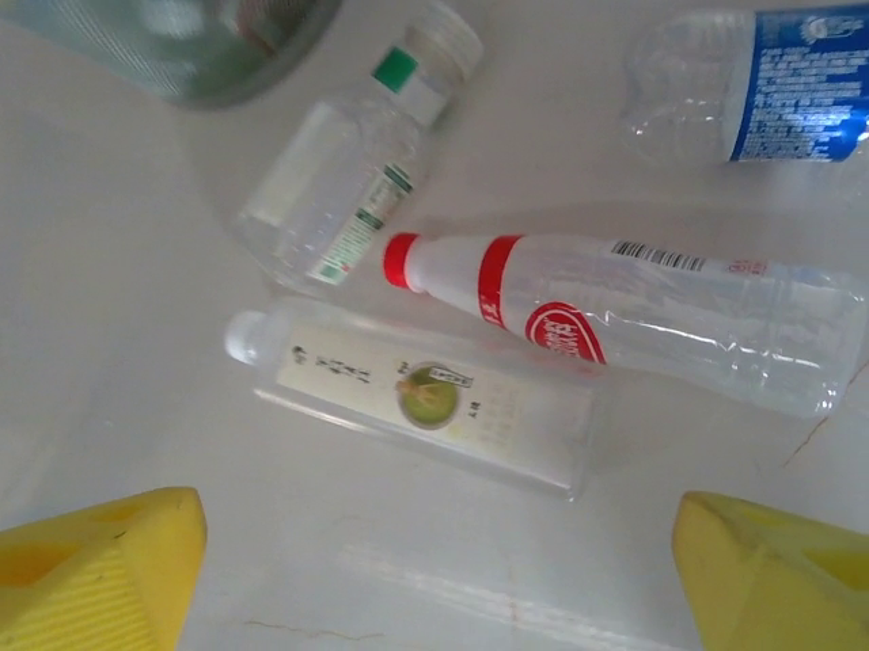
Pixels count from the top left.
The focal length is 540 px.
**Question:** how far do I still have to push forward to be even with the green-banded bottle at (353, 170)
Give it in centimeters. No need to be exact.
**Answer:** 21 cm.

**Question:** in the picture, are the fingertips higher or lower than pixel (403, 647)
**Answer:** Higher.

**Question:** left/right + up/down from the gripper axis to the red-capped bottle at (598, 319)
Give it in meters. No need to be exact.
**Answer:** 0.06 m to the right; 0.02 m down.

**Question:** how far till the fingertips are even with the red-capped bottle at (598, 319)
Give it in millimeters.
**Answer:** 124 mm.

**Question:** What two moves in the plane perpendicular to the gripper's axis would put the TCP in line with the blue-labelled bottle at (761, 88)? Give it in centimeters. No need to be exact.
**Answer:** 12 cm to the right; 6 cm up.

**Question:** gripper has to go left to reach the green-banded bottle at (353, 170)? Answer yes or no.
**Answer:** Yes.

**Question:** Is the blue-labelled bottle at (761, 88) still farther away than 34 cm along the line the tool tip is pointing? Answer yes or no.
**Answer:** No.

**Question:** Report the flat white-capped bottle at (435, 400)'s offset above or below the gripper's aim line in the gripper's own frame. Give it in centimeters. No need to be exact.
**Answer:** 6 cm down.

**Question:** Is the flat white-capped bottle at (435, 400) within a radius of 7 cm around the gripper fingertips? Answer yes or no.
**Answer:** No.

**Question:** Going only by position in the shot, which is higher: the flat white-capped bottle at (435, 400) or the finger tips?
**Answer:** The flat white-capped bottle at (435, 400).

